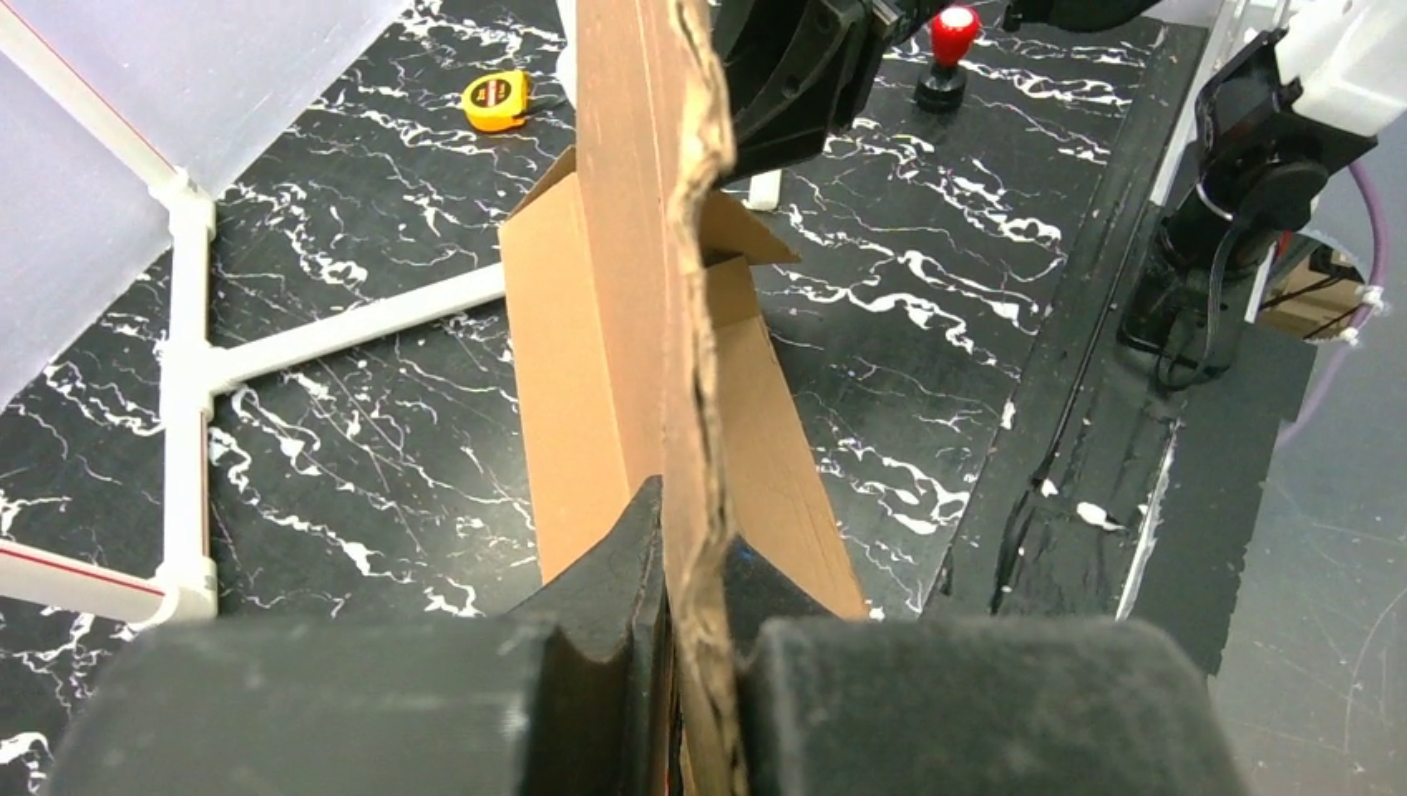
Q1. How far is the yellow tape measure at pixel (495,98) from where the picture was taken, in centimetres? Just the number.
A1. 65.6

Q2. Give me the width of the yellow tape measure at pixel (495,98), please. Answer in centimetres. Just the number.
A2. 6.2

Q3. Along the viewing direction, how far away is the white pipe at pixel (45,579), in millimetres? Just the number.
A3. 366

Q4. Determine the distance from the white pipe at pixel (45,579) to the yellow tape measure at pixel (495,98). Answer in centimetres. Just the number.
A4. 49.6

